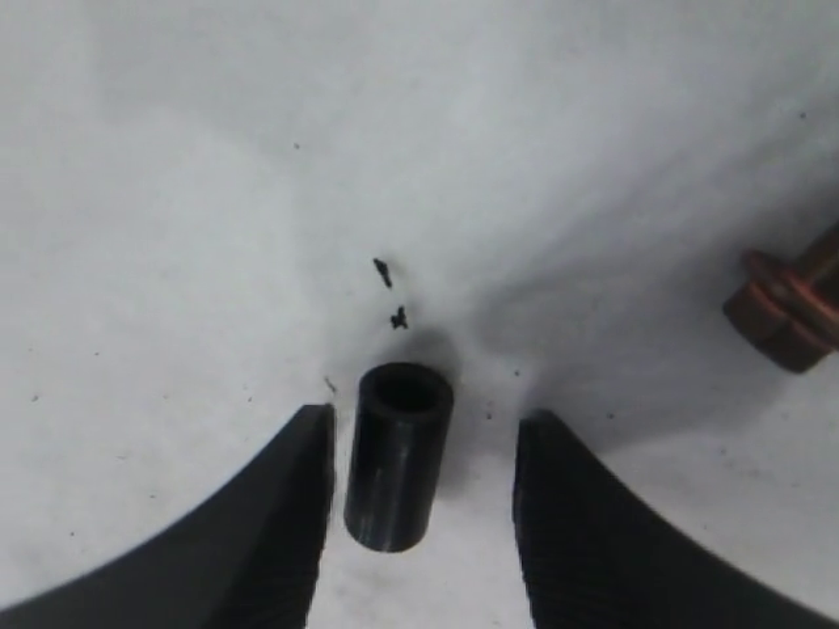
What's the camera depth reading for the black sleeve? A rough figure will do. Write numbers in words.

Twelve centimetres

What's the physical length of the black sleeve? A rough figure will do. Write numbers in words.

Four centimetres

